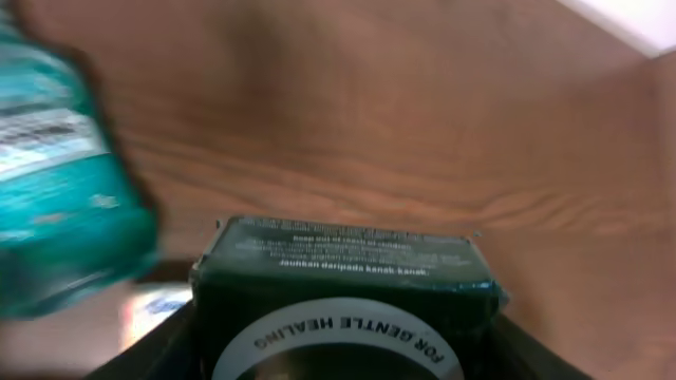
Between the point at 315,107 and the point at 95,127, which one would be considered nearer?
the point at 95,127

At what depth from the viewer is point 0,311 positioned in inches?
6.86

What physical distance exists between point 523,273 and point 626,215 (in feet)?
0.945

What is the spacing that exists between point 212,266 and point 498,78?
0.434 meters

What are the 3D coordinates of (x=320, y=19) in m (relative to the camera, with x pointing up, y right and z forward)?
(0.150, -0.017, 0.299)

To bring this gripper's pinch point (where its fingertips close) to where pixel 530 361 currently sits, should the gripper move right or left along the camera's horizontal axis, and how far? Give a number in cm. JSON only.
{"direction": "right", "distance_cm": 3.5}

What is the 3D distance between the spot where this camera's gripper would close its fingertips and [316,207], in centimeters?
18.8

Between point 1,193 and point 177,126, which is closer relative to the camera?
point 1,193

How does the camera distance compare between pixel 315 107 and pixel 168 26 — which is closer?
pixel 168 26

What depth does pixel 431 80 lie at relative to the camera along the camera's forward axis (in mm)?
358

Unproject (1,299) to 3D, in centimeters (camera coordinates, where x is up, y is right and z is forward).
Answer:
(-5.4, -17.0, 17.0)

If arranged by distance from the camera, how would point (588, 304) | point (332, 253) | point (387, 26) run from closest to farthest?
point (332, 253)
point (387, 26)
point (588, 304)

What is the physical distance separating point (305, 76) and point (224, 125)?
8.1 cm

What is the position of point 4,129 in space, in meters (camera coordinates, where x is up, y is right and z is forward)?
(0.030, -0.161, 0.163)

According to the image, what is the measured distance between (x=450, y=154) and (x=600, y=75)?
38.5 cm

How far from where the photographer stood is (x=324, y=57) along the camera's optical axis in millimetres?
297

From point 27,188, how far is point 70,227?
26mm

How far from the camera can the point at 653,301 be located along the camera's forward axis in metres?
0.558

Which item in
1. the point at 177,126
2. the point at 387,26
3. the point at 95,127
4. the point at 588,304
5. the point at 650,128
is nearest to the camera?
the point at 95,127

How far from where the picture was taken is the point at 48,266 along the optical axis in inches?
6.88

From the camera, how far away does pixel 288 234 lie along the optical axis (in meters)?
0.084

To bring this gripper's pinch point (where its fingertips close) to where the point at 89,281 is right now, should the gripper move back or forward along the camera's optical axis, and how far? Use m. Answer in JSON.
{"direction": "forward", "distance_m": 0.090}

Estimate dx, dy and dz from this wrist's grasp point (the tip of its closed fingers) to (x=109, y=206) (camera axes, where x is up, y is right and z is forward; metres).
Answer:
(0.025, -0.126, 0.092)

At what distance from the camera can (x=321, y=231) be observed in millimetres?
86

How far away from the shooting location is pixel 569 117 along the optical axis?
48.8 centimetres

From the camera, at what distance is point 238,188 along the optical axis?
252 millimetres
